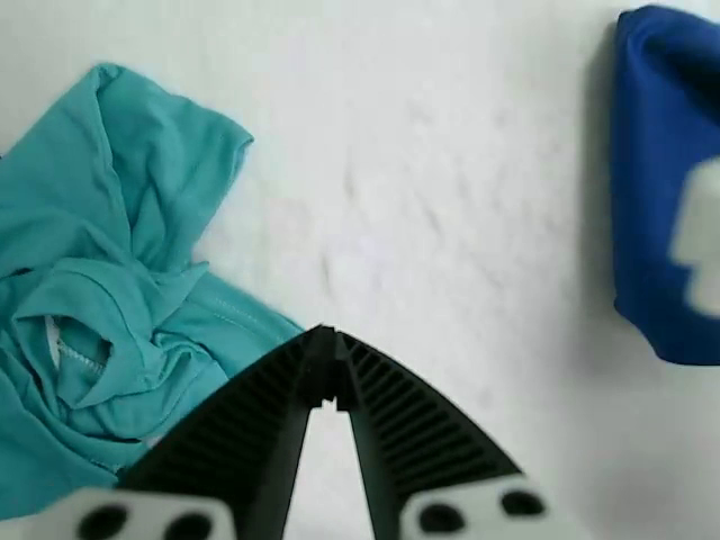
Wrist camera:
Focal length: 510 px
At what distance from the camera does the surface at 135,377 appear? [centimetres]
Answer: It's roughly 22 cm from the lens.
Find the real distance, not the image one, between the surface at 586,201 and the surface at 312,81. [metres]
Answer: That's roughly 0.14 m.
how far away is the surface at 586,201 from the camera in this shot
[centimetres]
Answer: Maybe 23 cm.
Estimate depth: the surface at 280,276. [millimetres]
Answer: Roughly 243 mm.
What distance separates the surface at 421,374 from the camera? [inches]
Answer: Somewhere near 10 in.
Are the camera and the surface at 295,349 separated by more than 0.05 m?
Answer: Yes
